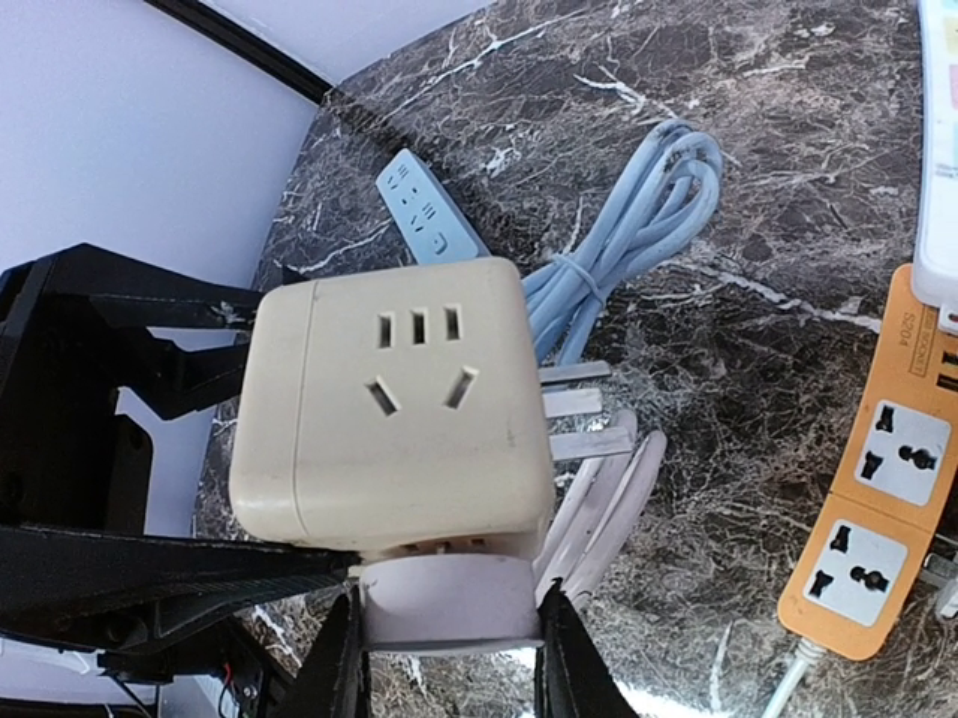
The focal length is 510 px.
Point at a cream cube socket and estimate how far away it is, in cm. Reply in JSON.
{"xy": [394, 433], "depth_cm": 8.3}
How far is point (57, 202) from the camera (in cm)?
46.8
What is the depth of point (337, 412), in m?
0.09
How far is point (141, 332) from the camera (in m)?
0.13
